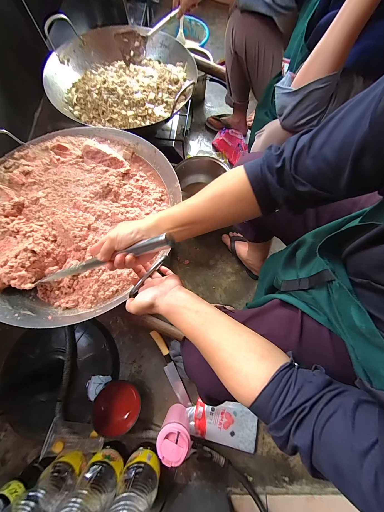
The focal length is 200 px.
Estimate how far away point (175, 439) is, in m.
0.555
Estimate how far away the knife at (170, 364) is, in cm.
71.1
